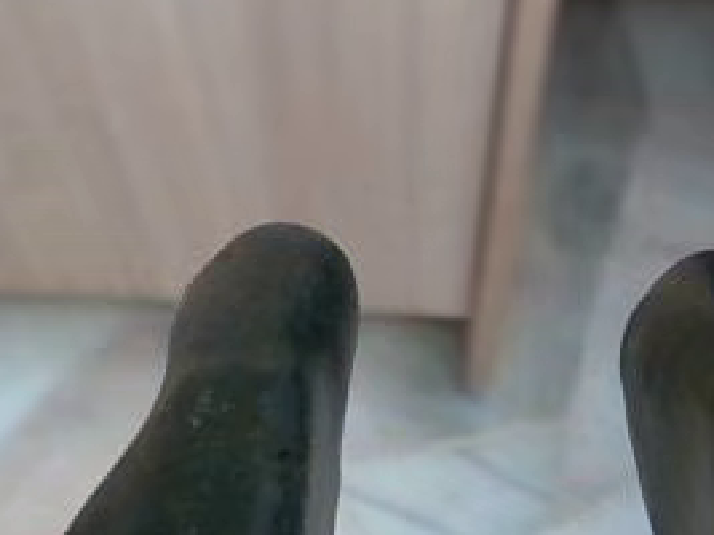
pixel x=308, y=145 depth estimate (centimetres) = 50.6
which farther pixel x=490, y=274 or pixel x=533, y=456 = pixel x=533, y=456
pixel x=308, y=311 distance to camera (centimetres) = 9.2
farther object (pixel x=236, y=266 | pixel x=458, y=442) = pixel x=458, y=442
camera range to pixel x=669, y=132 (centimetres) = 84.3
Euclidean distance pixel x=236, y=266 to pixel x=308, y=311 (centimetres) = 1.1
